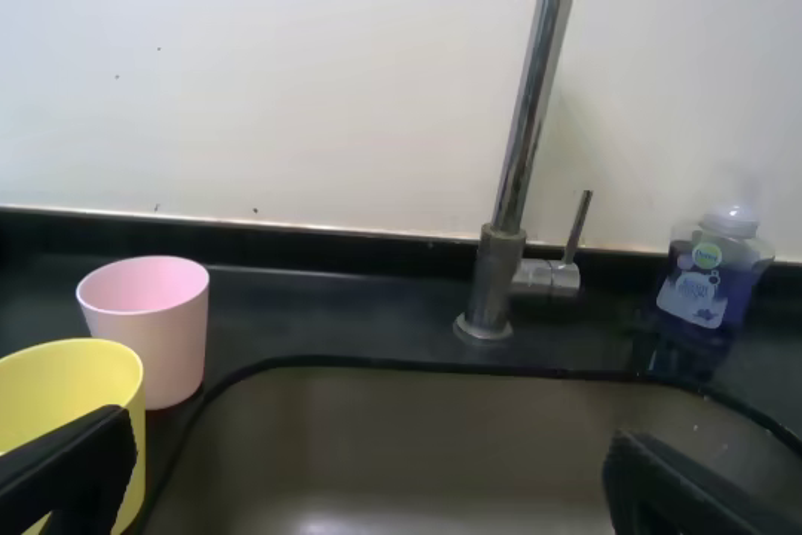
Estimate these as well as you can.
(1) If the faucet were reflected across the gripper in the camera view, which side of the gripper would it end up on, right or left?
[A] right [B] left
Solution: [B]
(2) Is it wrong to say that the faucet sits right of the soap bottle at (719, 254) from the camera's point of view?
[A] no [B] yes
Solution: [B]
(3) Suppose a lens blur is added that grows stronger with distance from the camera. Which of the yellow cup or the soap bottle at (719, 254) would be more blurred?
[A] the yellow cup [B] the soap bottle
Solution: [B]
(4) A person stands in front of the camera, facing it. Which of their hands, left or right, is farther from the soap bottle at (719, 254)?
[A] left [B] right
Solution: [B]
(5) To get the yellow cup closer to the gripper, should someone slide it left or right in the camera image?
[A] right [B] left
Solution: [A]
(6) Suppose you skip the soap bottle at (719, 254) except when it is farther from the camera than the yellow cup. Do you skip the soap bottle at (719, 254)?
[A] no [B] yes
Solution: [A]
